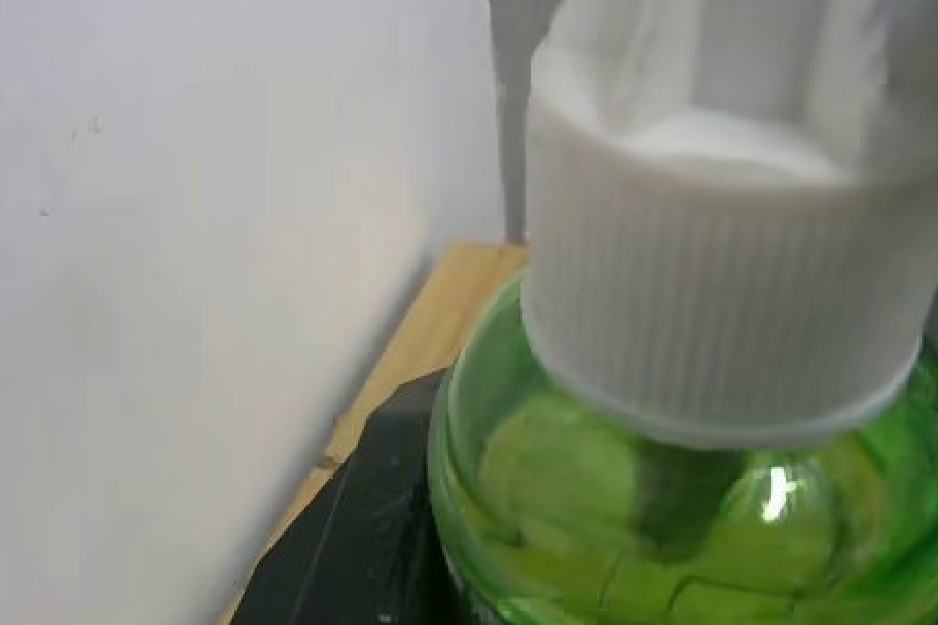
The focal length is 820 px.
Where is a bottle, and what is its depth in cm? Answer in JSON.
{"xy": [749, 453], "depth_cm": 5.6}
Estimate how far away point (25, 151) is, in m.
0.23
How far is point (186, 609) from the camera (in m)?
0.32
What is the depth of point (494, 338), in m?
0.06
